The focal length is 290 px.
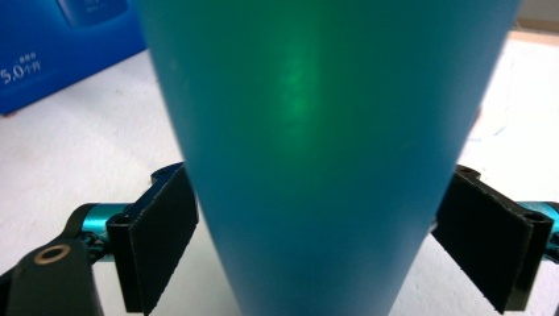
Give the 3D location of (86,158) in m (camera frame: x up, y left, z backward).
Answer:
(-0.001, 0.146, -0.215)

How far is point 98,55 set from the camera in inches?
12.46

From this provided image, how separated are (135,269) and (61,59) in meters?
0.32

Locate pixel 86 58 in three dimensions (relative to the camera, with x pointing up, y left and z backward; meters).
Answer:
(0.107, 0.208, -0.307)

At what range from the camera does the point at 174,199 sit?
0.09m

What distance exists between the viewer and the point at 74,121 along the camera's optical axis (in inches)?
9.96

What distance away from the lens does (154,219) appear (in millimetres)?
74

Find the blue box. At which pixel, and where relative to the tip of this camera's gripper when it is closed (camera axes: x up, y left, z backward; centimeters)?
(59,45), offset (11.8, 22.7, -17.0)

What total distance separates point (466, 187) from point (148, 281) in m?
0.09

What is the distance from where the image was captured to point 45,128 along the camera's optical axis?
248 millimetres

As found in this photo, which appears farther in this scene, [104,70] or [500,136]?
[104,70]

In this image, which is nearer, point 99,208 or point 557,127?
point 99,208

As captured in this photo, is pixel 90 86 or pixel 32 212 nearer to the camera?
pixel 32 212

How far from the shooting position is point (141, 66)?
0.32 metres

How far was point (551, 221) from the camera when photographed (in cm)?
6.3

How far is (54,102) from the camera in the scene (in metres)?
0.28

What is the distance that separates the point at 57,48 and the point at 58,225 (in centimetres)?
20.5

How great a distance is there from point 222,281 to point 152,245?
0.08m
